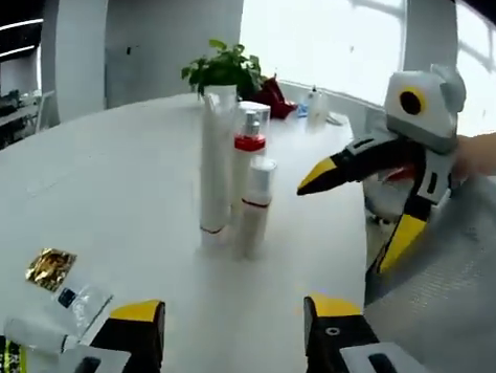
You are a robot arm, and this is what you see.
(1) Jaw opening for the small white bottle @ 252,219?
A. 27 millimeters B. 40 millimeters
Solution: A. 27 millimeters
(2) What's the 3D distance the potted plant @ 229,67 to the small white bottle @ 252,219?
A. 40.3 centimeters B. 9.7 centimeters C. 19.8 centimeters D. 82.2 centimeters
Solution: D. 82.2 centimeters
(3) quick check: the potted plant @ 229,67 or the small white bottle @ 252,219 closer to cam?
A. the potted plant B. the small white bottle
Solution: B. the small white bottle
